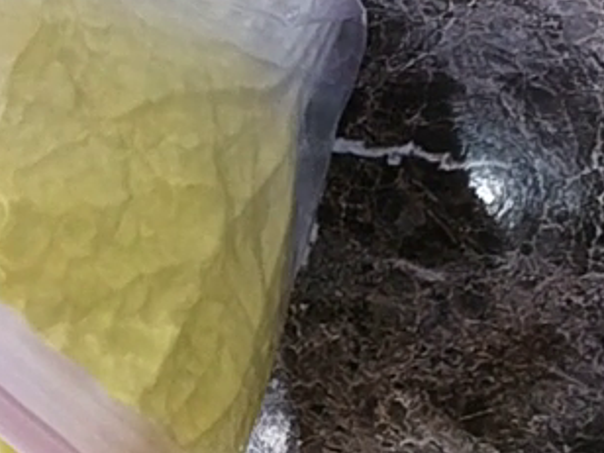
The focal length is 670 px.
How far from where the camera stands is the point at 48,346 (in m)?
0.081

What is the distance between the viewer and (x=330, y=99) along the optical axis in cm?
21.2

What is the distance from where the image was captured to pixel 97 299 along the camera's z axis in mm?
86

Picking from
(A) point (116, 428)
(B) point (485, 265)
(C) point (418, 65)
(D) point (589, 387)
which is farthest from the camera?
(C) point (418, 65)

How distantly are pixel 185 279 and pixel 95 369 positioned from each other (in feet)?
0.064

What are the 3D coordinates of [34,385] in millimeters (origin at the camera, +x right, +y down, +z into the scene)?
(-34, 20, 79)

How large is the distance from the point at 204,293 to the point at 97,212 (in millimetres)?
21

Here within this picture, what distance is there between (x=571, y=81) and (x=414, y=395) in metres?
0.096

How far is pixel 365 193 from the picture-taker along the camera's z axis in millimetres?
203

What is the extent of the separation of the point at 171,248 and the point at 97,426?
0.028 m

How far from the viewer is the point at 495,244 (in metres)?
0.174

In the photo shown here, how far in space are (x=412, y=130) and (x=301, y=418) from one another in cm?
9.3

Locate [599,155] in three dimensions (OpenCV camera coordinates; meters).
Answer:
(0.077, -0.018, 0.162)

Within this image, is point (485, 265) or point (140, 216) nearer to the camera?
point (140, 216)

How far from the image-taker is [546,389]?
0.513 ft

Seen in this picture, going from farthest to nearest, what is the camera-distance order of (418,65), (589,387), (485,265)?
(418,65) → (485,265) → (589,387)

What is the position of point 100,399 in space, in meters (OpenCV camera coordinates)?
(-0.027, 0.023, 0.086)

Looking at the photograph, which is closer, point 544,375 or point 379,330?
point 544,375

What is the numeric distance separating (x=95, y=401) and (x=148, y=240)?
2.4 centimetres

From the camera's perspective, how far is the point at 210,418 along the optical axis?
0.101 meters

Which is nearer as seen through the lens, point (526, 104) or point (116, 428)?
point (116, 428)

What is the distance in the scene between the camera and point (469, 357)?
6.72 inches

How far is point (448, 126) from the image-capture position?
0.628 feet
